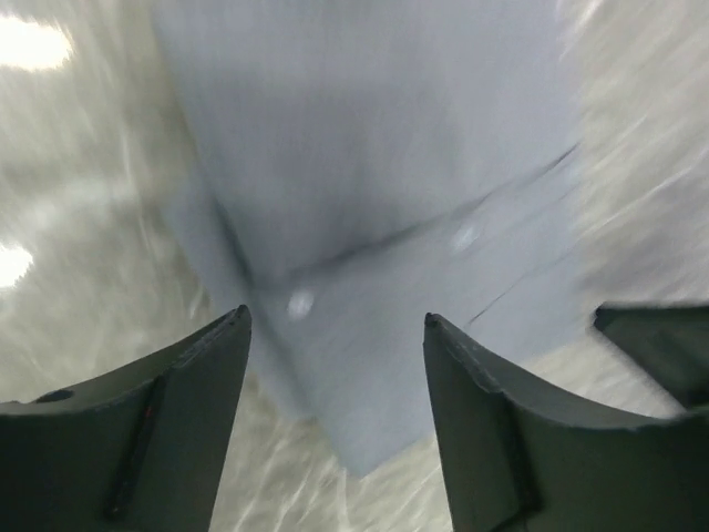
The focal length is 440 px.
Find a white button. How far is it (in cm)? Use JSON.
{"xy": [301, 302], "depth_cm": 23.1}
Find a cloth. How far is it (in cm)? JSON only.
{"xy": [382, 182], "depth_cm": 23.0}
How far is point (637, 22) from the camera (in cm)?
28.0
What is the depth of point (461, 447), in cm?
9.8
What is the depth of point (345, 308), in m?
0.246
